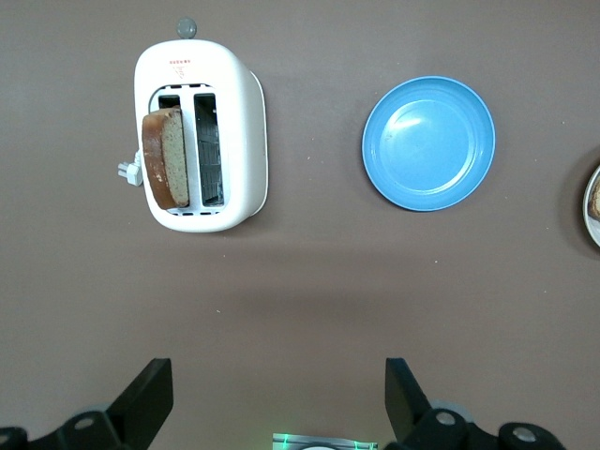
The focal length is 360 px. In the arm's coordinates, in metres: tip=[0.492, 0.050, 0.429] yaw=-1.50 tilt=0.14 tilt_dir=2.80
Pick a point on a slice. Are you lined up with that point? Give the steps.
Slice: at (161, 126)
Going straight down, the gripper lands at: (311, 209)
Gap right in the image ≈ -0.138 m
Gap up in the image ≈ 0.121 m
Image right, in the arm's axes = (cos(yaw), sin(yaw)) = (cos(-1.50), sin(-1.50)) = (0.071, -0.997)
Image up, in the arm's axes = (-sin(yaw), cos(yaw)) = (0.997, 0.071)
Move = gap right × image right + gap up × image up = -0.138 × (0.071, -0.997) + 0.121 × (0.997, 0.071) = (0.111, 0.146) m
New position = tip + move = (0.492, 0.050) + (0.111, 0.146) = (0.603, 0.196) m
Distance to move = √(0.111² + 0.146²) = 0.183 m
Lined up (within 0.02 m)? 0.183 ≥ 0.02, so no
